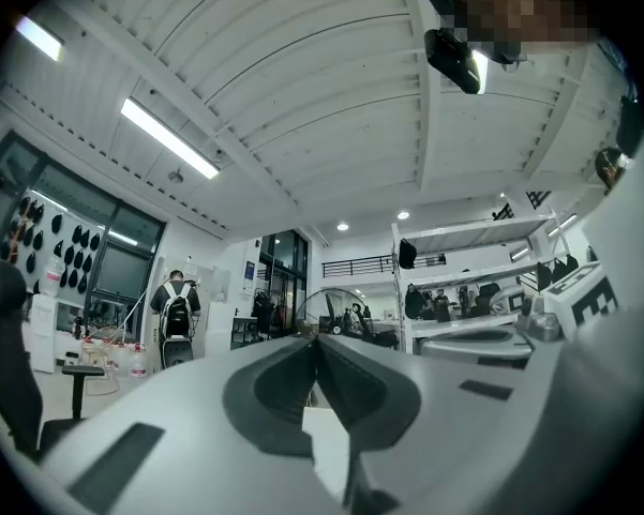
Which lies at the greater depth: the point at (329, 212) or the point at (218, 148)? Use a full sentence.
Comparing the point at (329, 212) with the point at (218, 148), the object at greater depth is the point at (329, 212).

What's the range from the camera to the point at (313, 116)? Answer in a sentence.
The camera's distance to the point at (313, 116) comes out to 4.1 feet.

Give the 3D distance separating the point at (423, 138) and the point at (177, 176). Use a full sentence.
The actual distance between the point at (423, 138) and the point at (177, 176) is close to 8.7 feet.

